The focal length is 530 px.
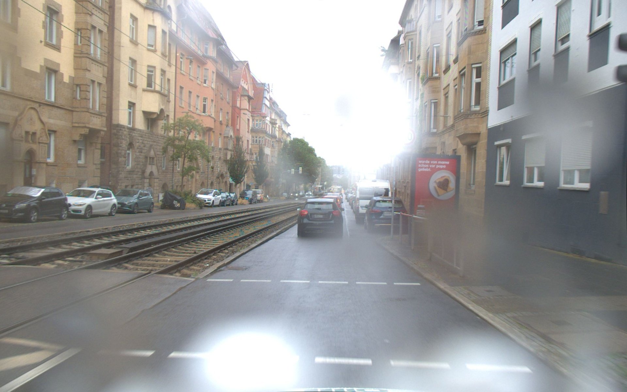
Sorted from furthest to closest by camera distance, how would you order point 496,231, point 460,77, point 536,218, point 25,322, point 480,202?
point 460,77 → point 480,202 → point 496,231 → point 536,218 → point 25,322

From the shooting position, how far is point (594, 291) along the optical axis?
302 inches

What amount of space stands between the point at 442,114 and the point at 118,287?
86.9ft

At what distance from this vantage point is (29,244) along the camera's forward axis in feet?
43.9

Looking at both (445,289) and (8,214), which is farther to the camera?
(8,214)

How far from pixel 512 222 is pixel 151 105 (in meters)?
35.3

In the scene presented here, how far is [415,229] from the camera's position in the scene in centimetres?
1461

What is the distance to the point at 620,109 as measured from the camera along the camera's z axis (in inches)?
439

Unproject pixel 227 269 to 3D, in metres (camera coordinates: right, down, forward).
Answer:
(-1.92, 1.52, 11.05)

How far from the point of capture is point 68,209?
79.7 feet

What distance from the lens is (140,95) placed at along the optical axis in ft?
144

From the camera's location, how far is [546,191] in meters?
15.0

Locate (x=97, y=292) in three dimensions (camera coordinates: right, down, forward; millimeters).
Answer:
(-3226, 1391, 7696)

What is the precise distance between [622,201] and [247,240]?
10.8 metres

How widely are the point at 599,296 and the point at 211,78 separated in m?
60.4

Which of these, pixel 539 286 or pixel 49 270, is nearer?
pixel 539 286

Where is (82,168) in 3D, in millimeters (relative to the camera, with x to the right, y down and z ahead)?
(-15551, -1539, 34673)

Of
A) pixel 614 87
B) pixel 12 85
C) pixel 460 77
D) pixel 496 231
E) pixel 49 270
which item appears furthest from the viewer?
pixel 12 85

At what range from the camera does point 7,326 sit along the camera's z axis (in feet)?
18.5

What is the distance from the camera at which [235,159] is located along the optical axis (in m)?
67.9

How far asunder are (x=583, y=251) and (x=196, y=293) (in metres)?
9.42

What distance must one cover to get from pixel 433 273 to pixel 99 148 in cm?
3254

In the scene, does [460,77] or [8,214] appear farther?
[460,77]
